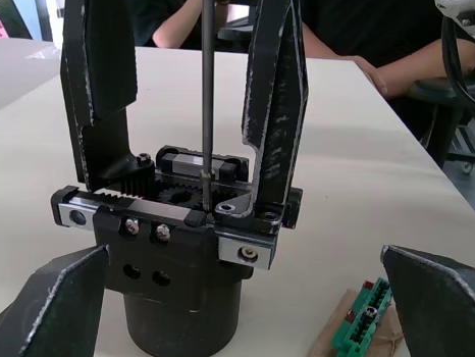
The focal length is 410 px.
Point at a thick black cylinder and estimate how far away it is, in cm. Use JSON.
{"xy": [171, 334], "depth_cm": 14.5}
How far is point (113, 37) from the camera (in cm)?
11.6
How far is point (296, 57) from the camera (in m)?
0.099
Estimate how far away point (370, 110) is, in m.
0.428
